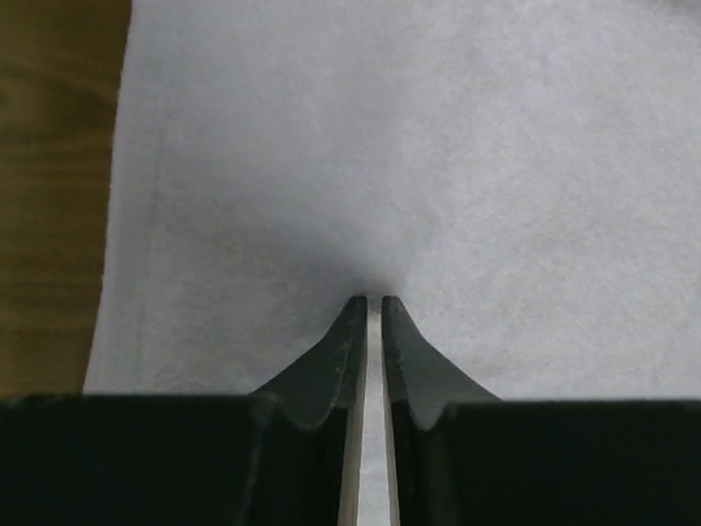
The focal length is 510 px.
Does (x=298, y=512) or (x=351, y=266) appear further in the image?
(x=351, y=266)

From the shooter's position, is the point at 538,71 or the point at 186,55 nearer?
the point at 186,55

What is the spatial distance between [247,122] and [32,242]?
0.066 metres

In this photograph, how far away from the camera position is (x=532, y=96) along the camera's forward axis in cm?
14.3

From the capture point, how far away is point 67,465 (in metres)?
0.033

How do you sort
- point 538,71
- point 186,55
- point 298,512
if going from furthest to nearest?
point 538,71 → point 186,55 → point 298,512

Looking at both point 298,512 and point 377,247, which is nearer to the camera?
point 298,512

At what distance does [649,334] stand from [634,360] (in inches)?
0.48

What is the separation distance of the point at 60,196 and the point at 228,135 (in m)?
0.047

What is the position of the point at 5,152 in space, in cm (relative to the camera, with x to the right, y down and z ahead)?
(-8.4, -2.7, 12.7)

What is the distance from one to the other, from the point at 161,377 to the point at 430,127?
10.4 cm

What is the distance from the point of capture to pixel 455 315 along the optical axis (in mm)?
161

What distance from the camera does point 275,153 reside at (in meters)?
0.132

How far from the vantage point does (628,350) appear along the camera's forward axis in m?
0.189

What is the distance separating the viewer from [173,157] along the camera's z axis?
0.128m

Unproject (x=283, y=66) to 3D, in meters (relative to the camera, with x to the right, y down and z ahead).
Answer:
(-0.017, -0.049, 0.126)

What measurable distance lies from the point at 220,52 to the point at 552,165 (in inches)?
3.92

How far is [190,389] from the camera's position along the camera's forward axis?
0.151 meters

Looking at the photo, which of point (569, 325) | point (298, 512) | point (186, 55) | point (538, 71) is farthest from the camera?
point (569, 325)

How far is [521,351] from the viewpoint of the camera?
6.85 inches

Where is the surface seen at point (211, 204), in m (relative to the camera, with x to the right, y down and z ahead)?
(-0.036, -0.015, 0.134)

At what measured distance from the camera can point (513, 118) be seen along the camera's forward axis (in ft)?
0.473

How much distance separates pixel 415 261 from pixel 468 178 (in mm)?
29
